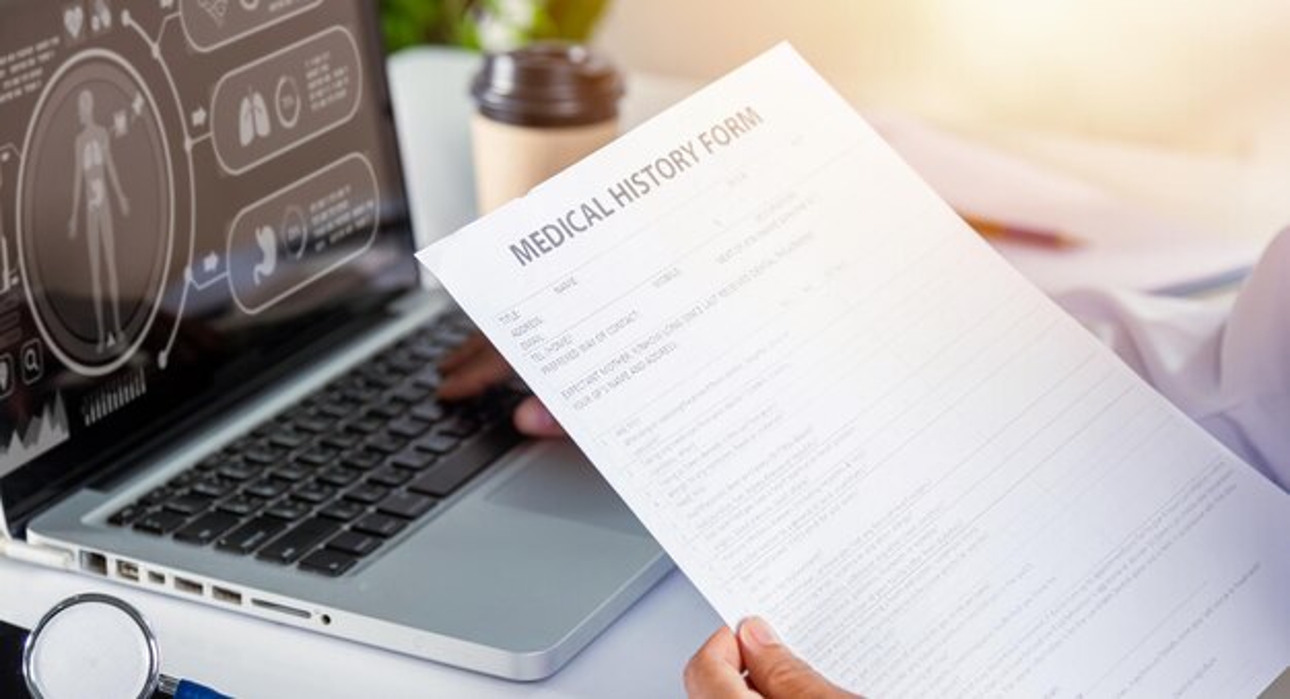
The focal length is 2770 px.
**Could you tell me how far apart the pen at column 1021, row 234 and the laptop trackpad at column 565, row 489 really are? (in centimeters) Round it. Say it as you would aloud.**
Forty-two centimetres.

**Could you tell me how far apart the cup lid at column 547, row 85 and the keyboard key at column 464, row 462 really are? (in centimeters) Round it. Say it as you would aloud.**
Thirty centimetres.

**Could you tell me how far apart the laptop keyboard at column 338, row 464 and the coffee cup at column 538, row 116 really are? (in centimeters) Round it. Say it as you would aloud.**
Thirty-one centimetres.

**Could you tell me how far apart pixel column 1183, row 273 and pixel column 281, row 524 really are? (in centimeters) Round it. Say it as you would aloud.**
Fifty-nine centimetres.

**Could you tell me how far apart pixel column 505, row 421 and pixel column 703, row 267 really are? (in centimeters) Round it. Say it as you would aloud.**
Twenty-three centimetres.

